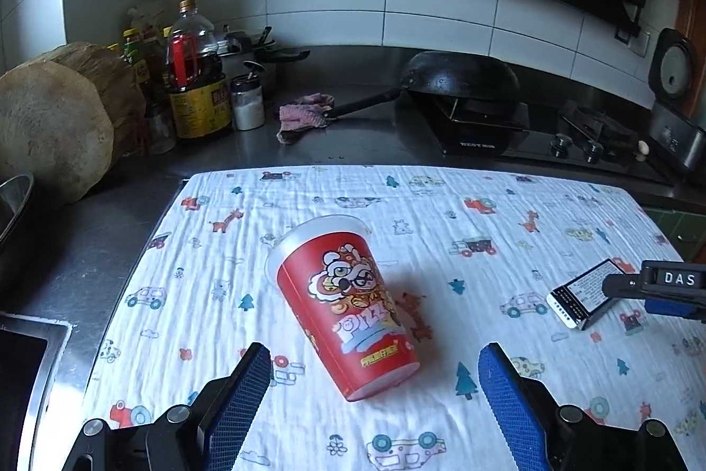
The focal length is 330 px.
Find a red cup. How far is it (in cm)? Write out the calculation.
Location: (324, 269)
Endpoints: (301, 324), (385, 288)
Size in pixels = sqrt((385 - 301)^2 + (324 - 288)^2) = 91 px
Actual size ≈ 6.3 cm
Distance from the camera = focal length * actual size / size in pixels = 330 * 6.3 / 91 = 22.8 cm
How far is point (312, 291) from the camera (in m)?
0.211
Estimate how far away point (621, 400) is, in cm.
21.3
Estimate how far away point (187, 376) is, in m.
0.222
